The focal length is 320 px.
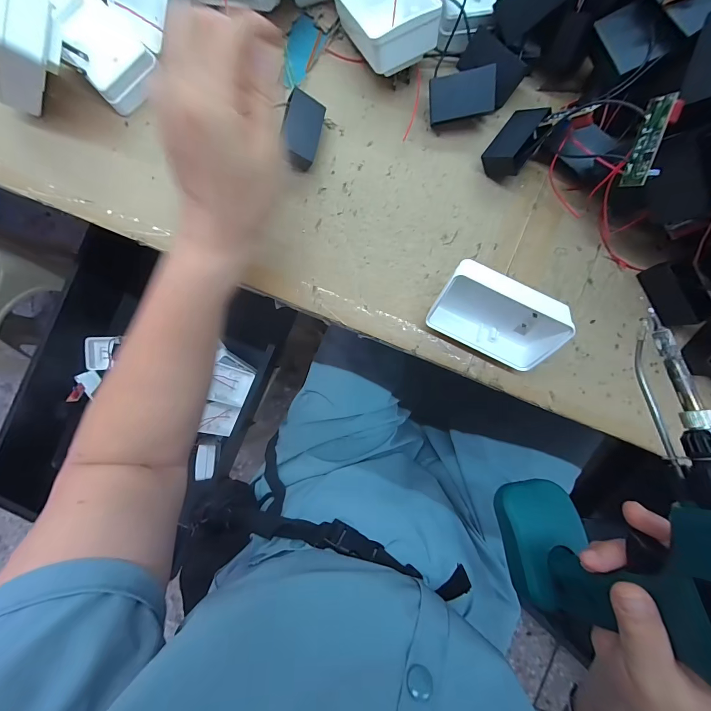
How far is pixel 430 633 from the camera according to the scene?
0.663 feet

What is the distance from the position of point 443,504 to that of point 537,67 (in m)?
0.449

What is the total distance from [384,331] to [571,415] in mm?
169

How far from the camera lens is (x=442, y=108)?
25.5 cm

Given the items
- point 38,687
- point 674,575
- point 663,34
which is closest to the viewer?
point 38,687

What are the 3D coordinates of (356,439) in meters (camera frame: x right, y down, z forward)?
(0.001, 0.113, 0.439)

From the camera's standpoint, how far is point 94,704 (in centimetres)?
12.9

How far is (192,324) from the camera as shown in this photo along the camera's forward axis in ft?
0.726

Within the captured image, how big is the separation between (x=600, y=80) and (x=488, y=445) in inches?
16.42

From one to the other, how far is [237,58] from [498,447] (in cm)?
50.0

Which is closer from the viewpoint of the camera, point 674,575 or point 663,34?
point 674,575

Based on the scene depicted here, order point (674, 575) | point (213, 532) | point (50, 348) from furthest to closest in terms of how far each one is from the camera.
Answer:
point (50, 348) → point (213, 532) → point (674, 575)

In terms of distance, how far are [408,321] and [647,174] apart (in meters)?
0.171

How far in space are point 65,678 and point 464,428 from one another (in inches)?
21.53

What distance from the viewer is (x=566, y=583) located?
0.782ft

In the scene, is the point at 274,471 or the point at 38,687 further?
the point at 274,471

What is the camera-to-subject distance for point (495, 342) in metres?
0.261

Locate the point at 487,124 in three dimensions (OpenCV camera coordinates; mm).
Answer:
(111, -195, 272)

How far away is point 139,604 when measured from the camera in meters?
0.174

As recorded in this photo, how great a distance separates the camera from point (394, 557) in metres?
0.320

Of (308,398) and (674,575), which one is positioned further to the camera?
(308,398)

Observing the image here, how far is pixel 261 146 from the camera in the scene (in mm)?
187

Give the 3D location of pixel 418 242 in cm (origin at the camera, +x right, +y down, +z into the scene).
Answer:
(5.3, -9.5, 27.2)
